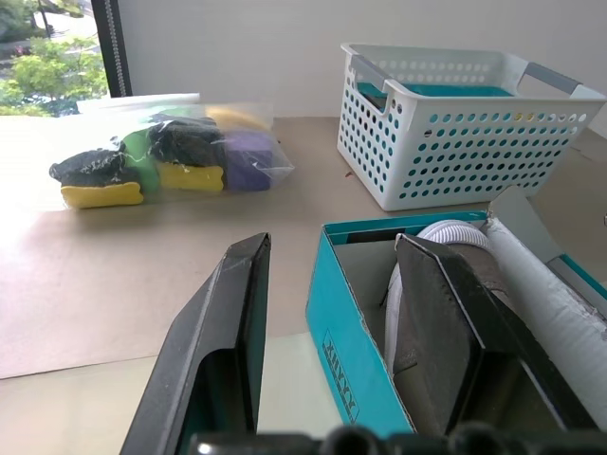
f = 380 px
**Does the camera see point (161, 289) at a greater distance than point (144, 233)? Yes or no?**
no

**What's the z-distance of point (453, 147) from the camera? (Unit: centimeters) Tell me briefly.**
Roughly 36.4 centimeters.

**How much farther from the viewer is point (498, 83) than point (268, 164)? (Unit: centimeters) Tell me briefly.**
10.6 centimeters.

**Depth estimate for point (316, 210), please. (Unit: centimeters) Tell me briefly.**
Roughly 39.8 centimeters.

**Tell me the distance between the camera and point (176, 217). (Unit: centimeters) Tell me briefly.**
About 36.9 centimeters from the camera.

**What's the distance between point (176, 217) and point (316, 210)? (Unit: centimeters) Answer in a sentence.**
My estimate is 14.2 centimeters.

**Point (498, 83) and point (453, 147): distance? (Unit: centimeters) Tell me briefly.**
approx 21.0 centimeters

